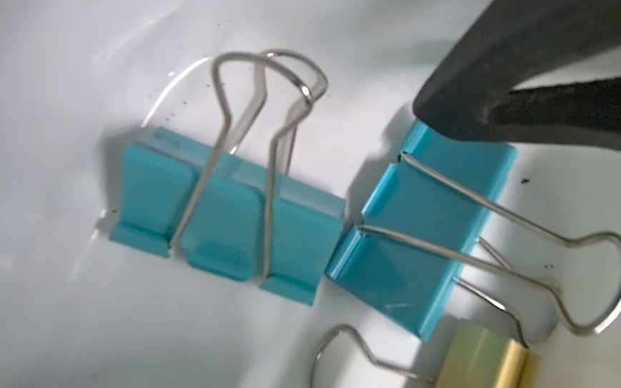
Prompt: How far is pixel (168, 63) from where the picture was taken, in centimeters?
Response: roughly 12.5 cm

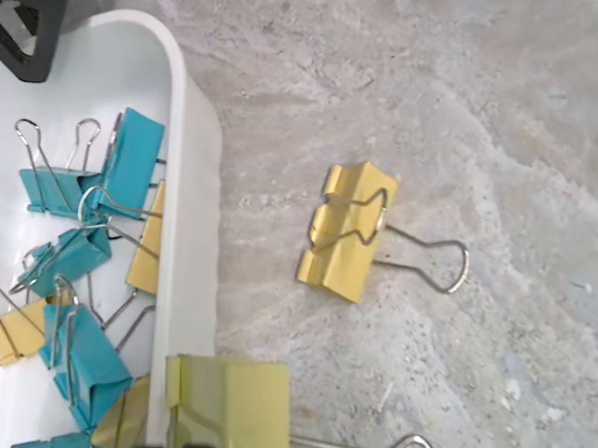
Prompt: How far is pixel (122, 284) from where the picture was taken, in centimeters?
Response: roughly 27.7 cm

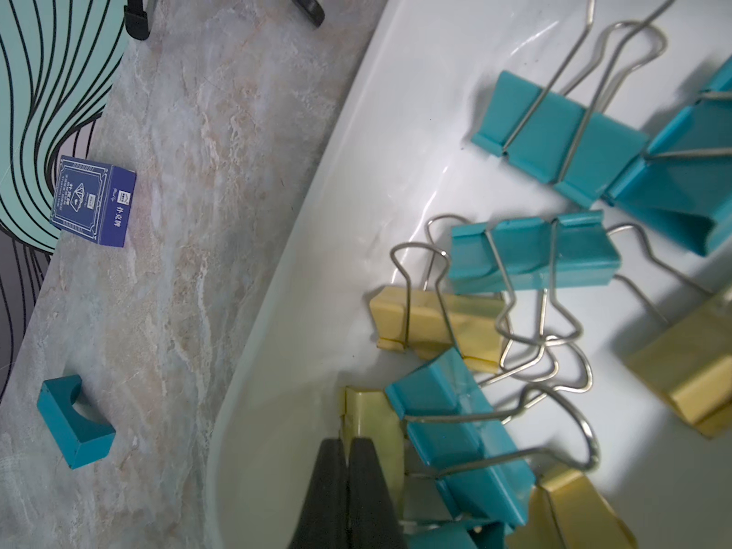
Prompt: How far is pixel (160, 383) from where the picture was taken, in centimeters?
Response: roughly 21.9 cm

